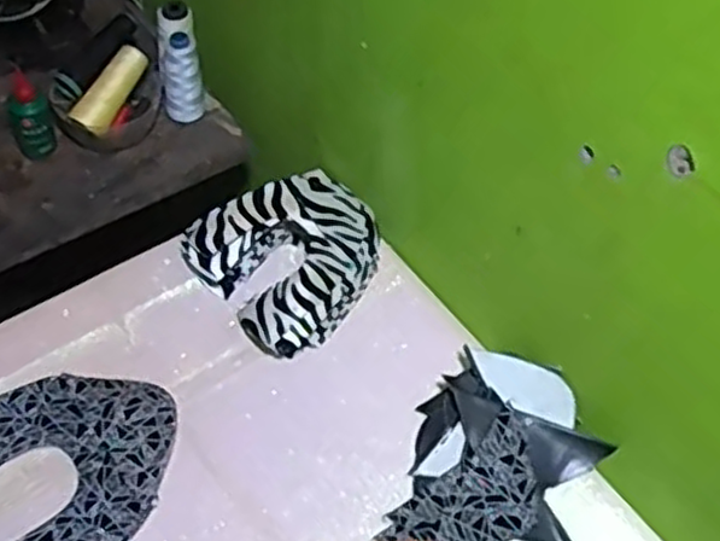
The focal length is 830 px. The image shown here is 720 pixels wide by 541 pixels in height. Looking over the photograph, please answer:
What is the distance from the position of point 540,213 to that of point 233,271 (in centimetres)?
33.2

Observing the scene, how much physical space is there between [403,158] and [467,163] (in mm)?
112

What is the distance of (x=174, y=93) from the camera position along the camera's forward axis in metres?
0.977

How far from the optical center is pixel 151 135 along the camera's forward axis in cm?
99.9

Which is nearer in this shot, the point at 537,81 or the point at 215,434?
the point at 537,81

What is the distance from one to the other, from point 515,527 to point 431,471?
0.273ft

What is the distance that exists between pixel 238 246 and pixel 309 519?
0.273 meters

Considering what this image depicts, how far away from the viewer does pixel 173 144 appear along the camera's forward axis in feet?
3.283

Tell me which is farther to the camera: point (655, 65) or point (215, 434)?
point (215, 434)

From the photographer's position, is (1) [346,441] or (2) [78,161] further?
(2) [78,161]

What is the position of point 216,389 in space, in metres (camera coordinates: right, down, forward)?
(-0.139, 0.113, 0.805)

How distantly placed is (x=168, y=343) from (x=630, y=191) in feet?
1.509

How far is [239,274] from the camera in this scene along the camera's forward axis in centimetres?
86.9

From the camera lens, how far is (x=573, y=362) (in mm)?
754

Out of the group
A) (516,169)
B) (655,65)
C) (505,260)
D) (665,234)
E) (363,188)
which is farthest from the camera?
(363,188)

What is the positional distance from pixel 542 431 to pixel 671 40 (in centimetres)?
37.9

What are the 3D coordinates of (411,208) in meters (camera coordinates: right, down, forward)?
(0.052, -0.064, 0.850)

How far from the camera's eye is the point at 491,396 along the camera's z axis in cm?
77.1

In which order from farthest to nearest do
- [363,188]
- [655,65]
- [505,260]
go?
[363,188]
[505,260]
[655,65]

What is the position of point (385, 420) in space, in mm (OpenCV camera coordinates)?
(22, 139, 789)

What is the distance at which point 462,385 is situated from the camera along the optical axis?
0.780 m

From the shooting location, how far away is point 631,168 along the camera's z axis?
580 millimetres

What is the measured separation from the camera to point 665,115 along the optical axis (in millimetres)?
533
